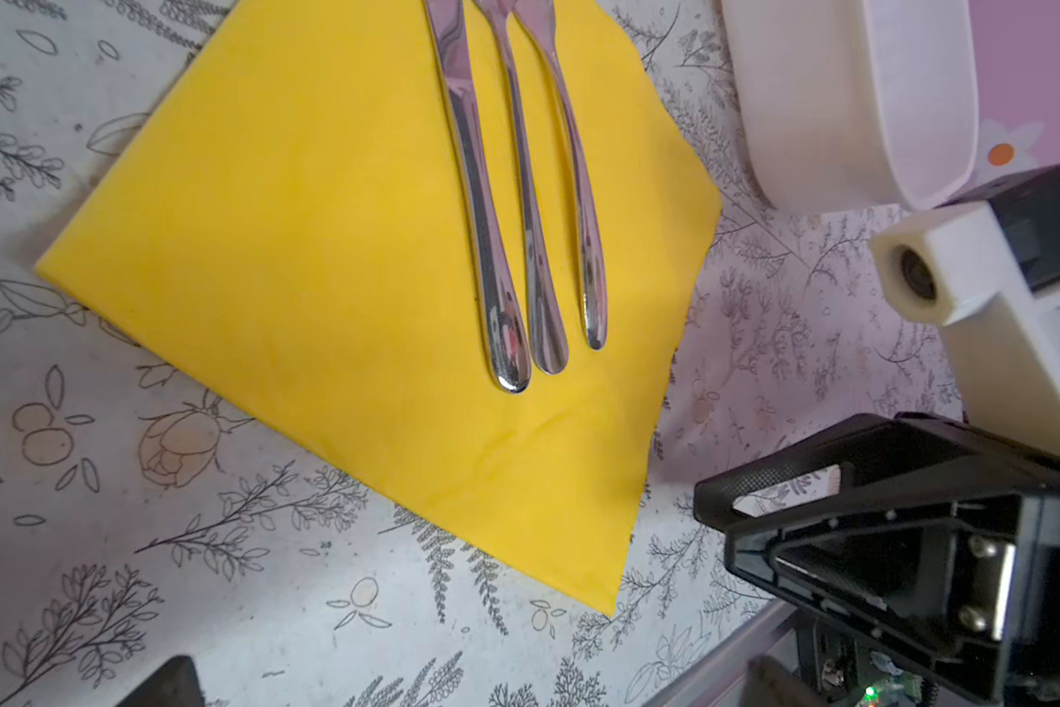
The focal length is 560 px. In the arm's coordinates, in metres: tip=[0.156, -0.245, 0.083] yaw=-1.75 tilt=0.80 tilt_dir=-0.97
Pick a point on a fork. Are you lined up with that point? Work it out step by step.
Fork: pixel (533, 7)
Where the gripper would land if lowered straight down: (301, 579)
Offset right in the picture ≈ 0.081 m
Offset up in the picture ≈ 0.182 m
Picture right, in the arm's axes = (cos(yaw), sin(yaw)) = (cos(-1.75), sin(-1.75)) = (-0.178, -0.984)
Picture up, in the arm's axes = (-sin(yaw), cos(yaw)) = (0.984, -0.178)
Move = offset right · picture right + offset up · picture up = 0.081 · (-0.178, -0.984) + 0.182 · (0.984, -0.178) = (0.165, -0.112) m
Goal = tip + move = (0.156, -0.245) + (0.165, -0.112) = (0.321, -0.357) m
Distance to move = √(0.165² + (-0.112)²) = 0.199 m
Lined up (within 0.02 m)? 0.199 ≥ 0.02, so no
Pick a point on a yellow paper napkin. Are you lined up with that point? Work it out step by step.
Yellow paper napkin: pixel (270, 241)
Where the gripper would land if lowered straight down: (301, 579)
Offset right in the picture ≈ -0.011 m
Offset up in the picture ≈ 0.085 m
Picture right, in the arm's axes = (cos(yaw), sin(yaw)) = (cos(-1.75), sin(-1.75)) = (-0.178, -0.984)
Picture up, in the arm's axes = (-sin(yaw), cos(yaw)) = (0.984, -0.178)
Move = offset right · picture right + offset up · picture up = -0.011 · (-0.178, -0.984) + 0.085 · (0.984, -0.178) = (0.086, -0.004) m
Goal = tip + move = (0.156, -0.245) + (0.086, -0.004) = (0.242, -0.249) m
Distance to move = √(0.086² + (-0.004)²) = 0.086 m
Lined up (within 0.02 m)? 0.086 ≥ 0.02, so no
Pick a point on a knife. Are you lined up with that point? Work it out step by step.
Knife: pixel (438, 10)
Where the gripper would land if lowered straight down: (301, 579)
Offset right in the picture ≈ 0.039 m
Offset up in the picture ≈ 0.165 m
Picture right, in the arm's axes = (cos(yaw), sin(yaw)) = (cos(-1.75), sin(-1.75)) = (-0.178, -0.984)
Picture up, in the arm's axes = (-sin(yaw), cos(yaw)) = (0.984, -0.178)
Move = offset right · picture right + offset up · picture up = 0.039 · (-0.178, -0.984) + 0.165 · (0.984, -0.178) = (0.155, -0.068) m
Goal = tip + move = (0.156, -0.245) + (0.155, -0.068) = (0.311, -0.313) m
Distance to move = √(0.155² + (-0.068)²) = 0.169 m
Lined up (within 0.02 m)? 0.169 ≥ 0.02, so no
